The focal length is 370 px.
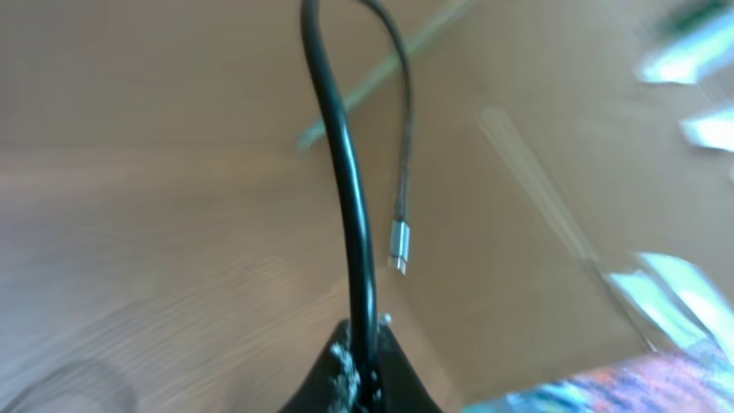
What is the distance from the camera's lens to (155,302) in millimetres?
543

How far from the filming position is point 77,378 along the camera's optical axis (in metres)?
0.433

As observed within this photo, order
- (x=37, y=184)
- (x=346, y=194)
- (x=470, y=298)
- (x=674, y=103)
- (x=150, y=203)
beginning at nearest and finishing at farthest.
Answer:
(x=346, y=194)
(x=37, y=184)
(x=150, y=203)
(x=674, y=103)
(x=470, y=298)

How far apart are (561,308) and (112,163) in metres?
0.926

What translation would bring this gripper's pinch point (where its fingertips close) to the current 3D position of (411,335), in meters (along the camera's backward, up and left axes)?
(-0.857, -0.294, -0.111)

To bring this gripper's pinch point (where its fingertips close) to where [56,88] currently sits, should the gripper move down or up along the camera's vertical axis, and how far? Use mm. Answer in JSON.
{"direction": "up", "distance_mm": 176}

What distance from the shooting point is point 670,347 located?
737 millimetres

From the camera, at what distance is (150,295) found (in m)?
0.545

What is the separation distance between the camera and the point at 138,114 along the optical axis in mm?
562

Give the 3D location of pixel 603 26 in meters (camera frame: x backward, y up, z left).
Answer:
(-0.696, 0.341, -0.445)

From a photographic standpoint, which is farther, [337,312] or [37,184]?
[337,312]

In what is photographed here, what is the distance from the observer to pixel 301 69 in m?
0.709

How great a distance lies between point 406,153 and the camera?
93.0 centimetres

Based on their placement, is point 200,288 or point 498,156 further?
point 498,156

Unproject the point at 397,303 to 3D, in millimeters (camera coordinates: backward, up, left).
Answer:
(-980, -252, -77)

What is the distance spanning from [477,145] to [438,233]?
233mm

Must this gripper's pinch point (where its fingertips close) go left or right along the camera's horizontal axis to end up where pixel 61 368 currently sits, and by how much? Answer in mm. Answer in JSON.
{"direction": "left", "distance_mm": 355}

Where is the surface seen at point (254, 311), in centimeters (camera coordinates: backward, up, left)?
(-65.7, -18.4, 20.1)

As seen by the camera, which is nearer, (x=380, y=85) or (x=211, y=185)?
(x=211, y=185)

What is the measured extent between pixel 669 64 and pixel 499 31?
1.021 ft

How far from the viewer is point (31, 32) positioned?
1.225 ft

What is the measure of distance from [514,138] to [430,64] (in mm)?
255

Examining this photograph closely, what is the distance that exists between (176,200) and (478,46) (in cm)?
68.9

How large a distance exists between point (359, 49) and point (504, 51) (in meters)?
0.307

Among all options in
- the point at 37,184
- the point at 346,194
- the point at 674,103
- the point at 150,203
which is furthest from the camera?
the point at 674,103

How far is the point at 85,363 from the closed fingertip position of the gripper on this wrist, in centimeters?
51.4

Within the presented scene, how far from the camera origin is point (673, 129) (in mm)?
675
